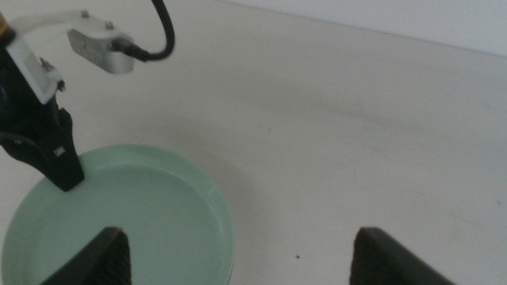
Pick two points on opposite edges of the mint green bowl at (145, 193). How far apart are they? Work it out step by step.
Actual size ~ 19.1 cm
Edge pixels: (15, 213), (233, 252)
Size in the image = sqrt((233 - 15)**2 + (252 - 213)**2) = 221 px
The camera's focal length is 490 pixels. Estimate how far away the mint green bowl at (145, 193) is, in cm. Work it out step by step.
Distance from the camera = focal length * actual size / size in the image = 490 * 19.1 / 221 = 42.3 cm
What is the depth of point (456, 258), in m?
0.401
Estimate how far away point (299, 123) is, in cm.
52.8
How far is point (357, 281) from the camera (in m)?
0.111
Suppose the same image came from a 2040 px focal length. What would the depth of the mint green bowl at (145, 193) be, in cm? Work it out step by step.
Distance from the camera = focal length * actual size / size in the image = 2040 * 19.1 / 221 = 176.3 cm
